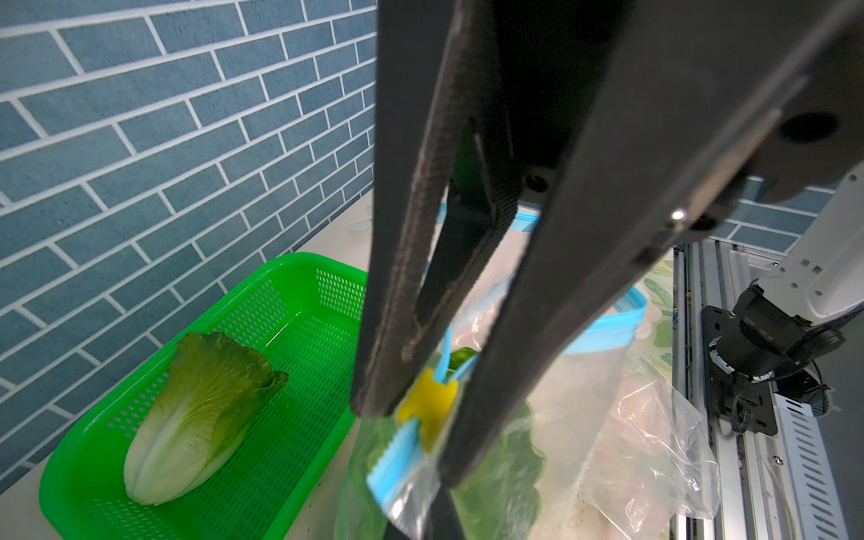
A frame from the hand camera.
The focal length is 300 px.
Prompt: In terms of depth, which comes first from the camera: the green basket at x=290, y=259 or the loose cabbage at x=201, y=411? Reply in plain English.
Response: Looking at the green basket at x=290, y=259 and the loose cabbage at x=201, y=411, the camera sits closer to the loose cabbage.

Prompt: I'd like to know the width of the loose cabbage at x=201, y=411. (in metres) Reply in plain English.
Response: The loose cabbage at x=201, y=411 measures 0.103m across.

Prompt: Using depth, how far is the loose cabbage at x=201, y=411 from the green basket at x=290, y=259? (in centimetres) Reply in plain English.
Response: The green basket at x=290, y=259 lies at a distance from the loose cabbage at x=201, y=411 of about 22.7cm.

